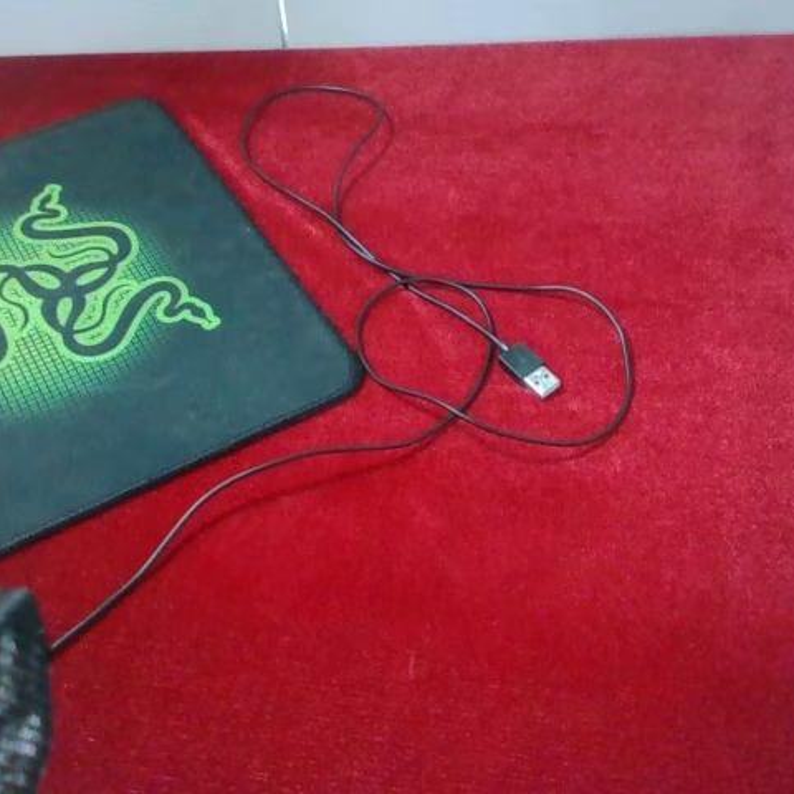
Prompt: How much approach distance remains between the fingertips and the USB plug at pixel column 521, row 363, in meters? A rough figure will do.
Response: 0.34

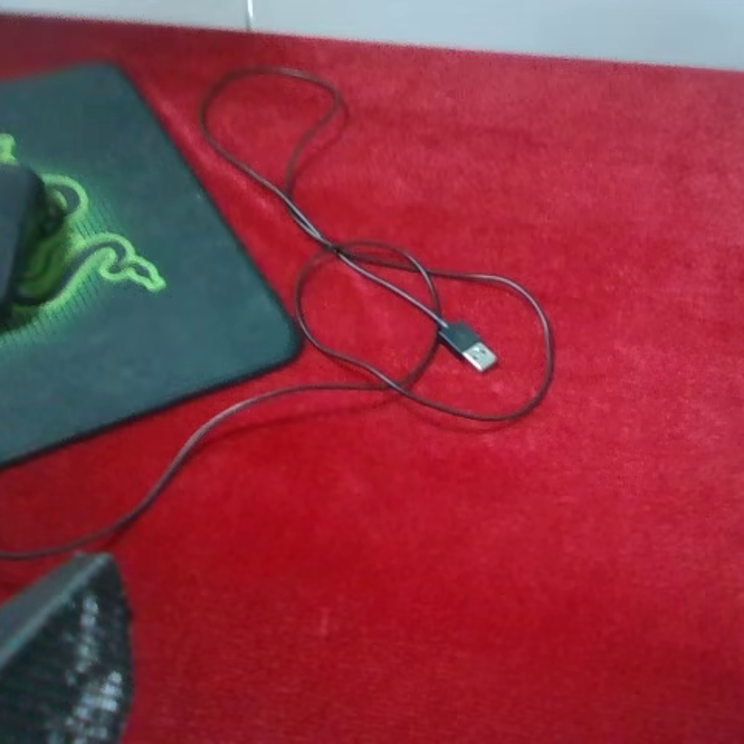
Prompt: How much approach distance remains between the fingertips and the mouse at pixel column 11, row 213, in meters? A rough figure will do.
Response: 0.36

